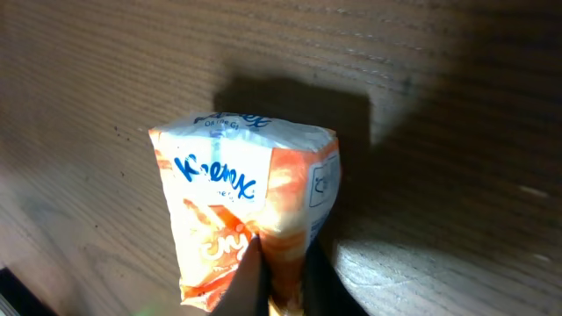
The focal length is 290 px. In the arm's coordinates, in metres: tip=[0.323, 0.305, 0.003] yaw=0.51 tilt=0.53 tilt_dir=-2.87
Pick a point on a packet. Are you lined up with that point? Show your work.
Packet: at (248, 166)
Going straight down, the gripper lands at: (297, 239)
Gap right in the image ≈ 0.000 m
Gap up in the image ≈ 0.039 m
Image right, in the arm's axes = (cos(yaw), sin(yaw)) = (cos(0.51), sin(0.51)) = (0.873, 0.488)
Image up, in the arm's axes = (-sin(yaw), cos(yaw)) = (-0.488, 0.873)
Move = gap right × image right + gap up × image up = 0.000 × (0.873, 0.488) + 0.039 × (-0.488, 0.873) = (-0.019, 0.034) m
New position = tip + move = (0.323, 0.305) + (-0.019, 0.034) = (0.304, 0.339) m
Length of the move = √((-0.019)² + 0.034²) = 0.039 m
Lined up (within 0.02 m)? 0.039 ≥ 0.02, so no
